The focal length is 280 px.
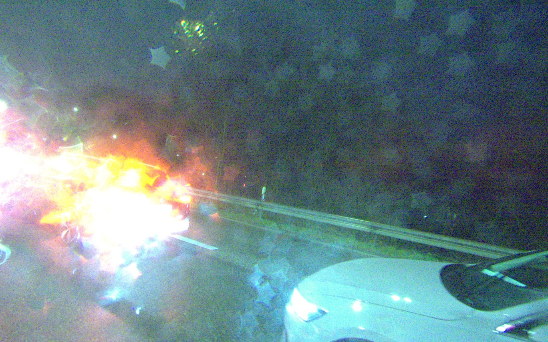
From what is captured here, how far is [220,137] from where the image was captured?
16.9 metres

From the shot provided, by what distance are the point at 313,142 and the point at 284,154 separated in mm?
2180

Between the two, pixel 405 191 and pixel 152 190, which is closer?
pixel 152 190

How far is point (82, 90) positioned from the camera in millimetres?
40277

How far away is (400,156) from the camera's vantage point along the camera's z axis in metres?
15.3

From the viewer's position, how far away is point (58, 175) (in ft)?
17.1

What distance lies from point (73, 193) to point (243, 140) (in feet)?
40.6

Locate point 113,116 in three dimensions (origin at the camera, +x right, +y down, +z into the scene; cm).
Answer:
(-1992, -742, 3468)

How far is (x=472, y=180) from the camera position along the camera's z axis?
1172 centimetres

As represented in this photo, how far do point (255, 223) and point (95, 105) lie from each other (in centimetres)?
3350

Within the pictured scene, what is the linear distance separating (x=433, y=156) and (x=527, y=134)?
14.4 meters

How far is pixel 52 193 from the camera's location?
481cm

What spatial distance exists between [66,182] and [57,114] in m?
36.0

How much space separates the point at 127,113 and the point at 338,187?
32559mm

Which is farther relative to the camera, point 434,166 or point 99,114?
point 99,114

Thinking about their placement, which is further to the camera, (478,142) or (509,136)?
(478,142)

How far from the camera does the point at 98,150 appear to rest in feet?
74.9

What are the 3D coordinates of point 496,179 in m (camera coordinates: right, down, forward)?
(10.35, 0.06, 13.20)

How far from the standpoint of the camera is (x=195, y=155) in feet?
59.6

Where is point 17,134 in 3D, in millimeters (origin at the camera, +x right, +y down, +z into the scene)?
(-31888, -5224, 34847)

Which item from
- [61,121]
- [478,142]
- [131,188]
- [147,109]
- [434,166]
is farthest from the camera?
[147,109]

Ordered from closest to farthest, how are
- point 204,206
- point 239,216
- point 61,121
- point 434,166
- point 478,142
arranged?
point 239,216
point 204,206
point 478,142
point 434,166
point 61,121

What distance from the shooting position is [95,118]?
32530 mm
